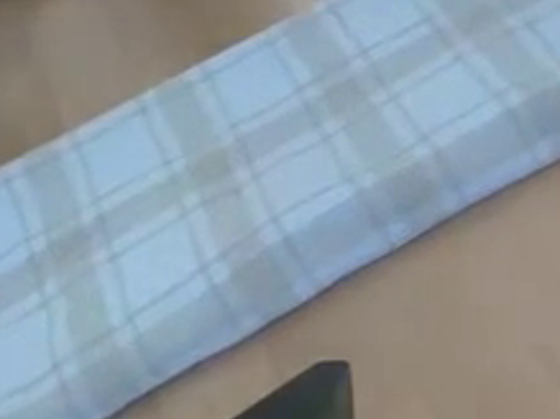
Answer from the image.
[request] What's the distance to the long checked cloth at [300, 157] from the camera position?
[reply] around 0.391m
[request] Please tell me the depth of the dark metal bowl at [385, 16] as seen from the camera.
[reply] no dark metal bowl in view
[request] Where in the image do you see a bare wooden counter, and how far from the camera (in m)?
[reply] [502, 272], 0.334m
